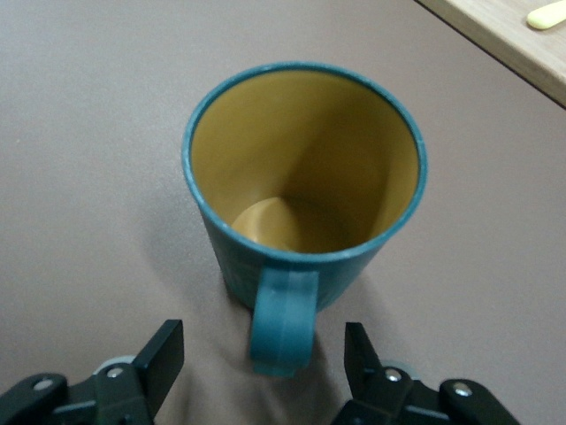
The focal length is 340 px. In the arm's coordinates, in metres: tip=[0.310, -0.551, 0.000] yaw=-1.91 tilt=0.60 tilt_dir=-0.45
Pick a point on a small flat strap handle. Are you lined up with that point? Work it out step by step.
Small flat strap handle: pixel (283, 320)
Spot straight below the gripper: (264, 346)
Offset right in the picture ≈ 0.004 m
Offset up in the picture ≈ -0.004 m
Picture right, in the arm's axes = (cos(yaw), sin(yaw)) = (cos(-1.91), sin(-1.91)) = (-0.333, -0.943)
Picture up, in the arm's axes = (-sin(yaw), cos(yaw)) = (0.943, -0.333)
Move = offset right × picture right + offset up × picture up = 0.004 × (-0.333, -0.943) + (-0.004) × (0.943, -0.333) = (-0.005, -0.002) m
Goal = tip + move = (0.310, -0.551) + (-0.005, -0.002) = (0.305, -0.553) m
Length of the move = √((-0.005)² + (-0.002)²) = 0.005 m
Lined up (within 0.02 m)? 0.005 < 0.02, so yes
